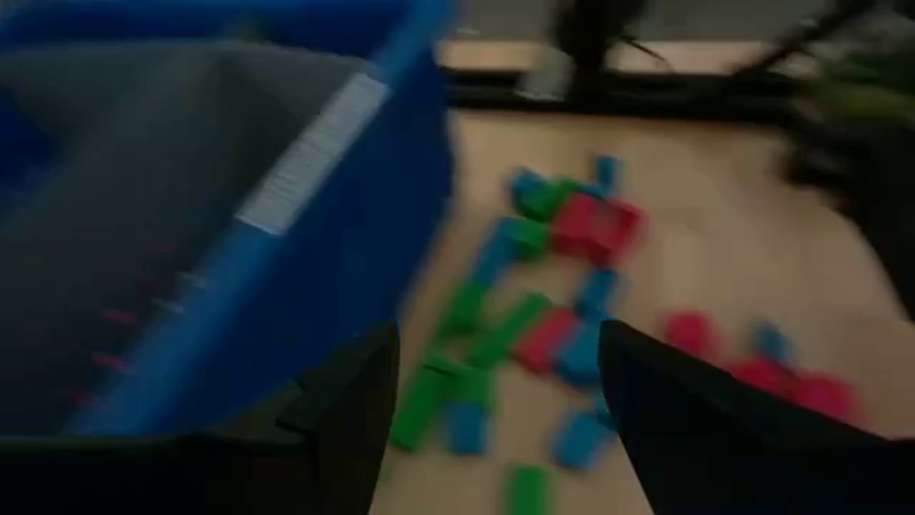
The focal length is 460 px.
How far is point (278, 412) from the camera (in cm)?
6.3
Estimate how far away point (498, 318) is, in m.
0.431
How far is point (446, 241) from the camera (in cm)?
50.1
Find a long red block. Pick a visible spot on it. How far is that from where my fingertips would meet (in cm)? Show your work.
Where the fingertips would meet: at (503, 342), depth: about 11.0 cm
Long red block: at (538, 348), depth: about 38.8 cm
Forward = object depth - fingertip depth = 38.8 - 11.0 = 27.8 cm
Right of the fingertips: about 5.5 cm
Down from the fingertips: about 5.3 cm
Straight-line distance = sqrt(forward^2 + right^2 + down^2) = sqrt(27.8^2 + 5.5^2 + 5.3^2) = 28.8 cm
